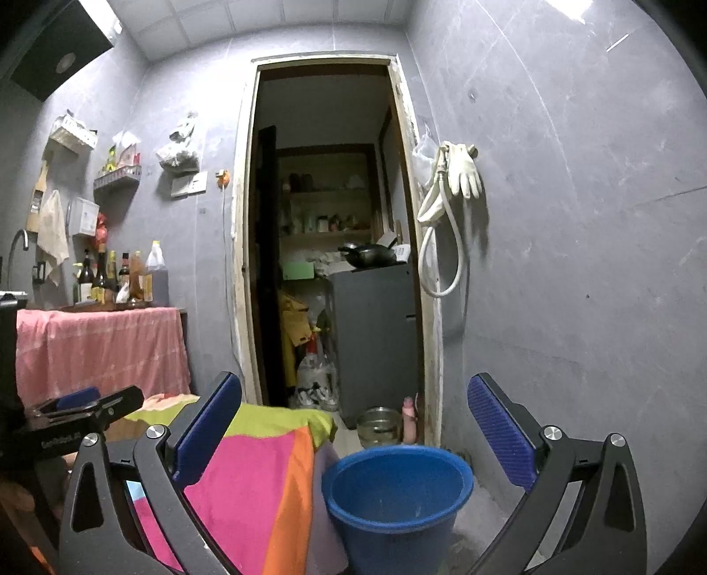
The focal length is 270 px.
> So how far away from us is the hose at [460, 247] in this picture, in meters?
0.87 m
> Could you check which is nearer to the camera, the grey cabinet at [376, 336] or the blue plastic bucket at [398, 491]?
the blue plastic bucket
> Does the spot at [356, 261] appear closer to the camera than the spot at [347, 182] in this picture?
yes
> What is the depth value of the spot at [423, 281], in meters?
0.86 m
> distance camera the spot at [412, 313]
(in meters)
1.37 m
